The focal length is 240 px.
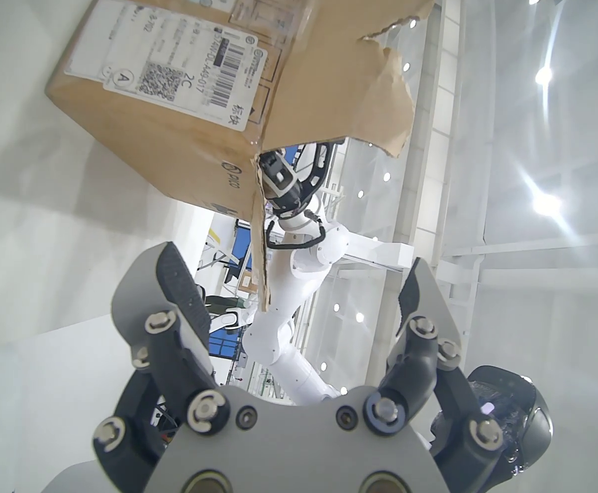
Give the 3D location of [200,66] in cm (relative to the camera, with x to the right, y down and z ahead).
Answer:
(-7.6, -14.0, 18.0)

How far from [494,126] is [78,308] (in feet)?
20.051

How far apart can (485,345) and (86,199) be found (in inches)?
209.86

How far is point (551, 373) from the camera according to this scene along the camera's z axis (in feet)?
9.623

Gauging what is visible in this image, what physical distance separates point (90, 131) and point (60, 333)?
8.72 inches

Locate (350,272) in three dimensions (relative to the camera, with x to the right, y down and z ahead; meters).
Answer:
(1.361, 0.674, 6.210)

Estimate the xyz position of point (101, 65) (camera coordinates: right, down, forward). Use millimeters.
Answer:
(-146, -133, 164)

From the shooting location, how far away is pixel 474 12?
4.728 meters

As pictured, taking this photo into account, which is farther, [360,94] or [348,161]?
[348,161]

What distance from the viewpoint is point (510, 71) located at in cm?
400.1

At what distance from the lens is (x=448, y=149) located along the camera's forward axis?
5223 millimetres

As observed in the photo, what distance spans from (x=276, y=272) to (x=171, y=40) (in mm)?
349

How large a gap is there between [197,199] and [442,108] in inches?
257.92

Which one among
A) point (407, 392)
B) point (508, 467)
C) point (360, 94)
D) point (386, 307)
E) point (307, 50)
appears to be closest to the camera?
point (407, 392)

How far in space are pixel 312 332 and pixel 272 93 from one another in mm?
6763

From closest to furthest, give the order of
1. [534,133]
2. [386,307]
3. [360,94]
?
[360,94] < [534,133] < [386,307]

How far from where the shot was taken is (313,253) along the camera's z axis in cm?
41.5

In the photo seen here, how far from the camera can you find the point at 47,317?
21.8cm

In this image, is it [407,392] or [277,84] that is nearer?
[407,392]

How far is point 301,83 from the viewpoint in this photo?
17.5cm

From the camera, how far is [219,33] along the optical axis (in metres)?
0.184

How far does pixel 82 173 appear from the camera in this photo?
0.726 ft

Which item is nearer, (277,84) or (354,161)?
(277,84)
